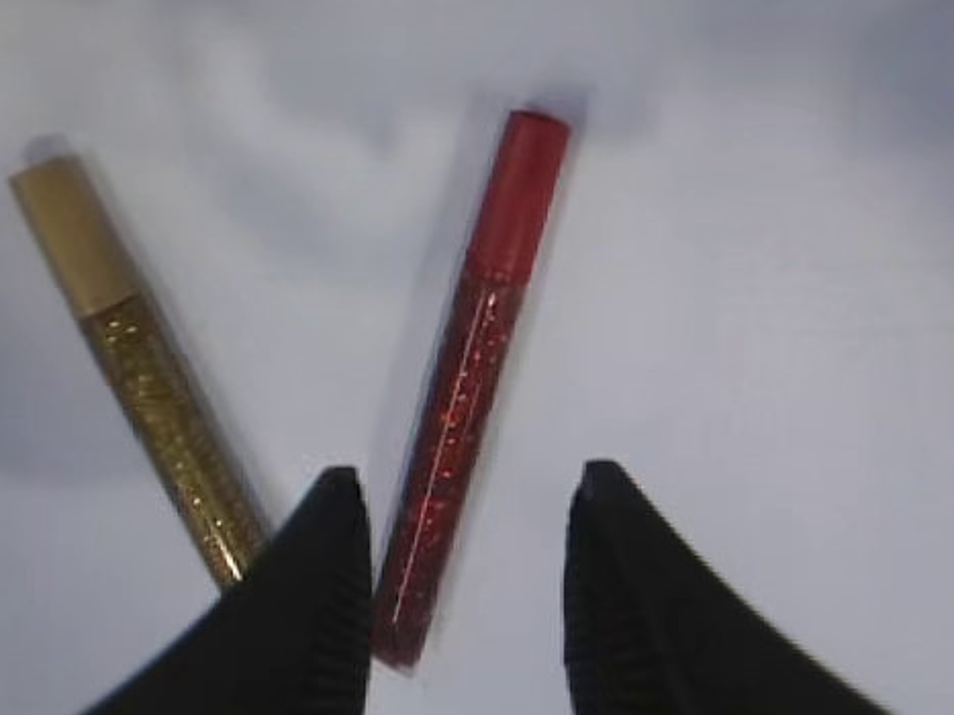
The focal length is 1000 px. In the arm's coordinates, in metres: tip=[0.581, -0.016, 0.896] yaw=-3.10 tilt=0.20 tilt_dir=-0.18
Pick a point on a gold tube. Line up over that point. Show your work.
Gold tube: at (141, 366)
Going straight down, the gripper lands at: (534, 257)
Offset right in the picture ≈ -0.083 m
Offset up in the picture ≈ -0.029 m
Picture right, in the arm's axes = (cos(yaw), sin(yaw)) = (cos(-3.10), sin(-3.10)) = (-0.999, -0.042)
Picture up, in the arm's axes = (-sin(yaw), cos(yaw)) = (0.042, -0.999)
Move = offset right × picture right + offset up × picture up = -0.083 × (-0.999, -0.042) + (-0.029) × (0.042, -0.999) = (0.082, 0.032) m
Goal = tip + move = (0.581, -0.016) + (0.082, 0.032) = (0.663, 0.016) m
Distance to move = √(0.082² + 0.032²) = 0.088 m
Lined up already (within 0.02 m)? 0.088 ≥ 0.02, so no
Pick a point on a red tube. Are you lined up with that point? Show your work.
Red tube: at (472, 374)
Going straight down, the gripper lands at: (534, 257)
Offset right in the picture ≈ -0.011 m
Offset up in the picture ≈ -0.025 m
Picture right, in the arm's axes = (cos(yaw), sin(yaw)) = (cos(-3.10), sin(-3.10)) = (-0.999, -0.042)
Picture up, in the arm's axes = (-sin(yaw), cos(yaw)) = (0.042, -0.999)
Move = offset right × picture right + offset up × picture up = -0.011 × (-0.999, -0.042) + (-0.025) × (0.042, -0.999) = (0.010, 0.025) m
Goal = tip + move = (0.581, -0.016) + (0.010, 0.025) = (0.591, 0.009) m
Distance to move = √(0.010² + 0.025²) = 0.027 m
Lined up (within 0.02 m)? 0.027 ≥ 0.02, so no
